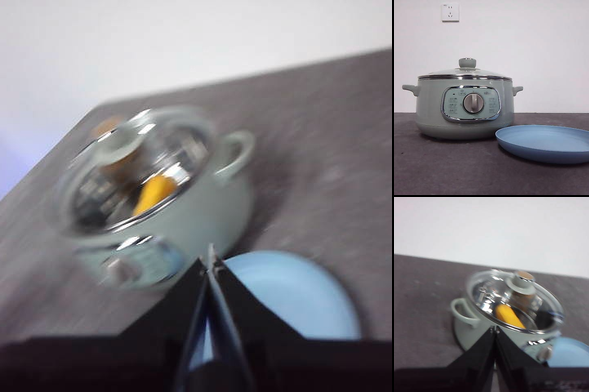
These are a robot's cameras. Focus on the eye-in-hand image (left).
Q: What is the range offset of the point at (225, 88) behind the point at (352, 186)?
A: about 14.7 inches
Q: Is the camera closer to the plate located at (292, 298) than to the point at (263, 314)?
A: no
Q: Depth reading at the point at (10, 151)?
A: about 53.7 inches
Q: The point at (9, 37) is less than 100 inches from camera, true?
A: yes
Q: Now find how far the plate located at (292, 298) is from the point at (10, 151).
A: about 50.2 inches
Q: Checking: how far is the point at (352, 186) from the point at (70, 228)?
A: about 14.0 inches
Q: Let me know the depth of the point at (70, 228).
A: about 17.4 inches
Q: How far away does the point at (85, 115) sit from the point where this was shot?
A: about 46.0 inches
